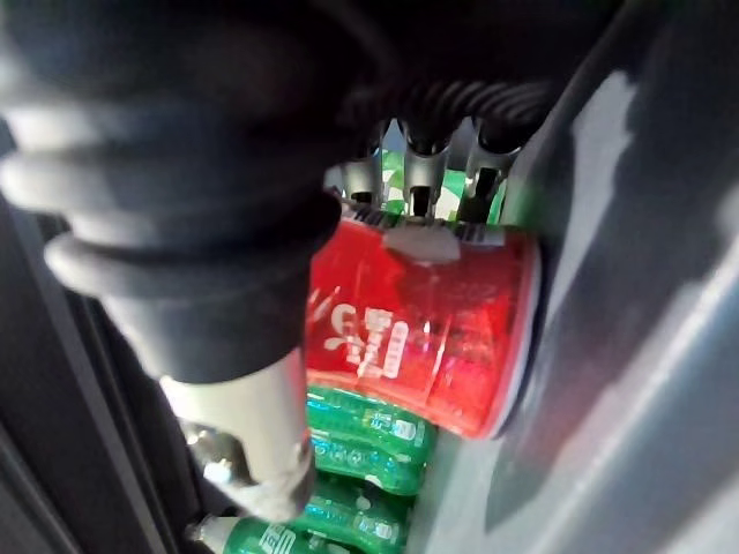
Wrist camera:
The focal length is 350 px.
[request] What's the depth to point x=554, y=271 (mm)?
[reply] about 83 mm
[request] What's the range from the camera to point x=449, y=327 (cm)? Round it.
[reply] about 9 cm
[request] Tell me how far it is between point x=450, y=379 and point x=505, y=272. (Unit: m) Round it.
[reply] about 0.03 m
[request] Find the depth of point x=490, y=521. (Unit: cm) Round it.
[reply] about 9 cm
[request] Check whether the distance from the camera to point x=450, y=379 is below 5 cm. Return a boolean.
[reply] false
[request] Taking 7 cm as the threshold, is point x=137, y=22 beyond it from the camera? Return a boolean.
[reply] false
